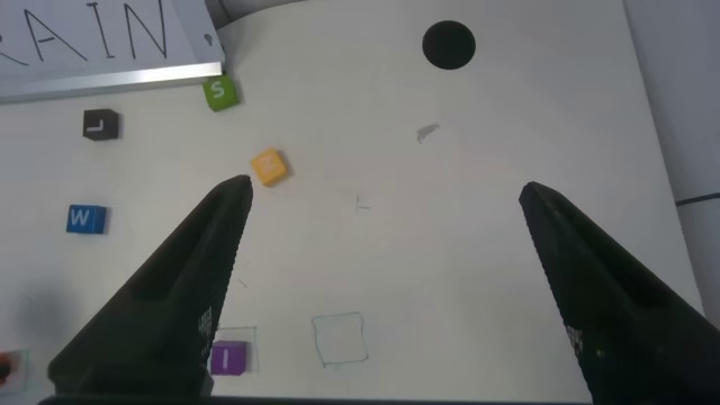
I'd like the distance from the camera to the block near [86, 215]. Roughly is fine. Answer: Approximately 0.38 metres.
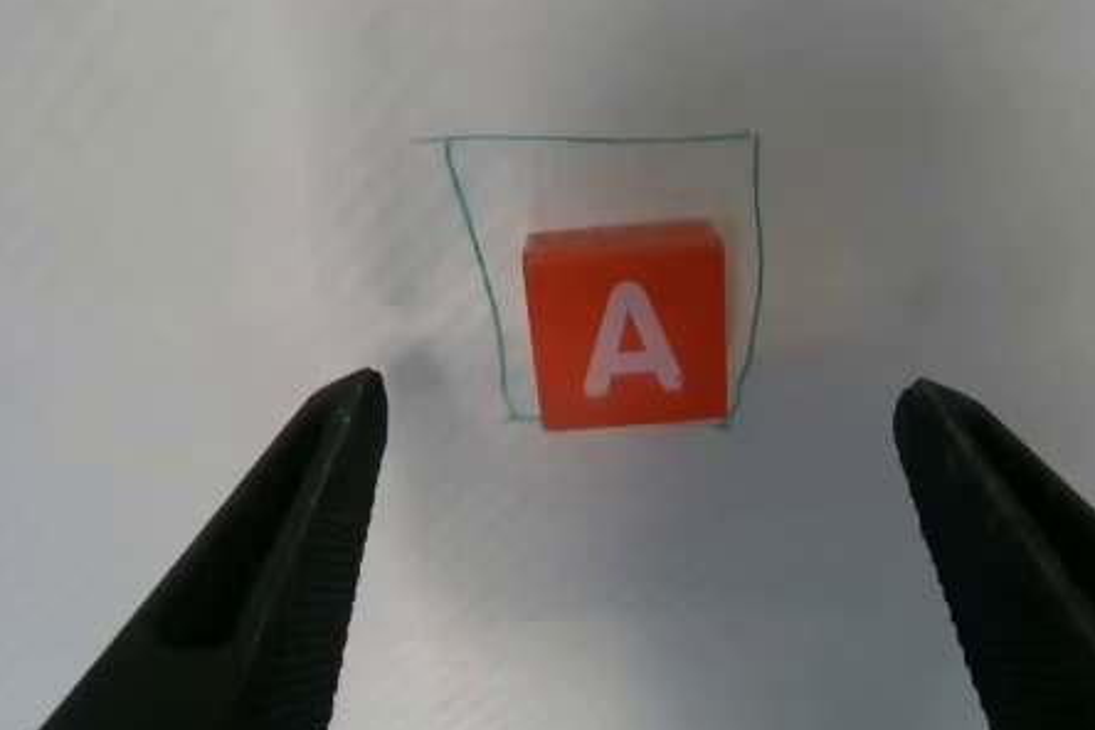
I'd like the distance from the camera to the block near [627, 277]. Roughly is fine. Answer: Approximately 0.12 metres.
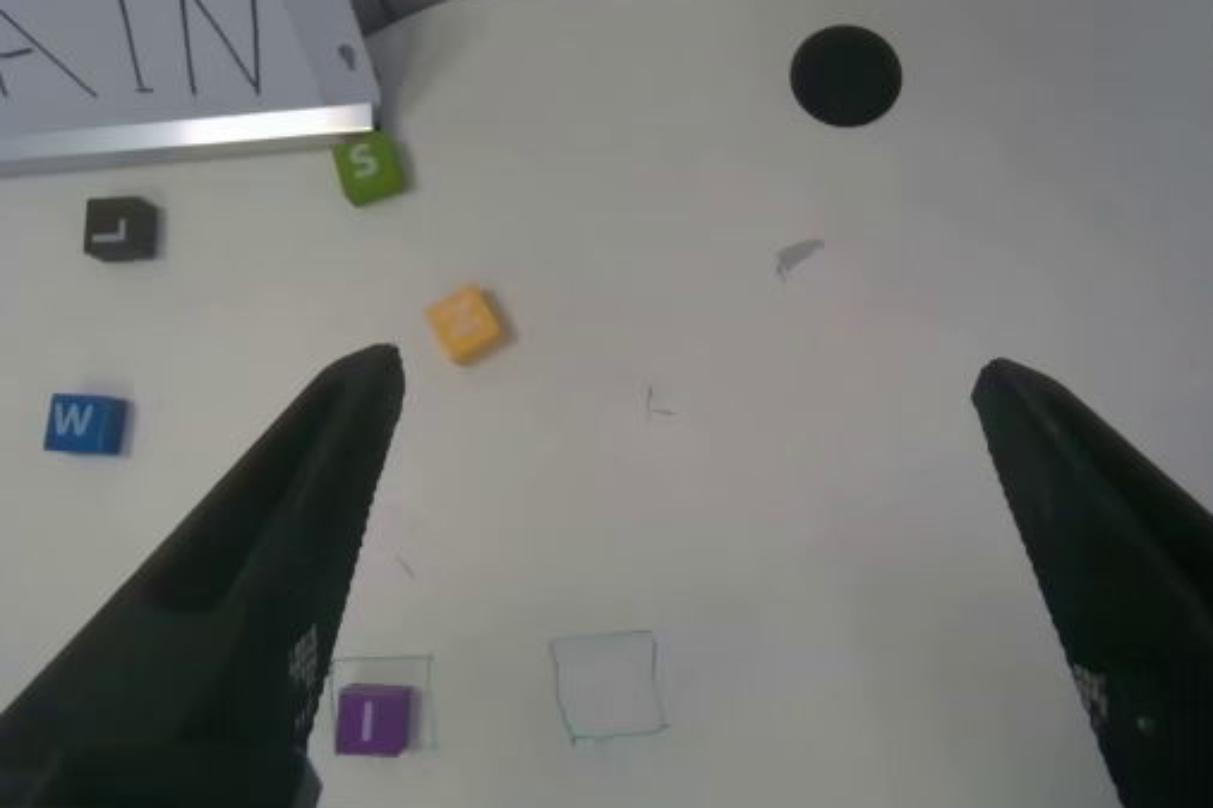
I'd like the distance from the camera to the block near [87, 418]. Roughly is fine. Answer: Approximately 0.39 metres.
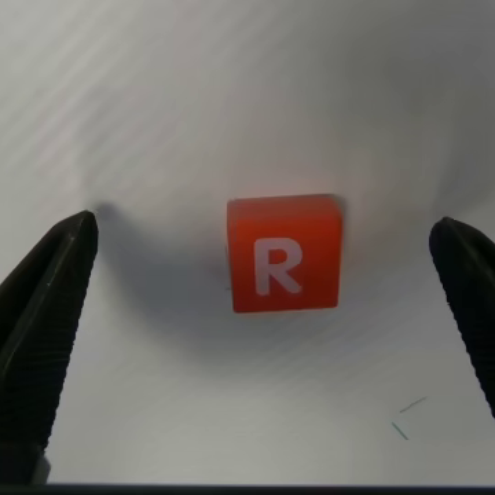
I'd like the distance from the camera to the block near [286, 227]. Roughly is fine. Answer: Approximately 0.11 metres.
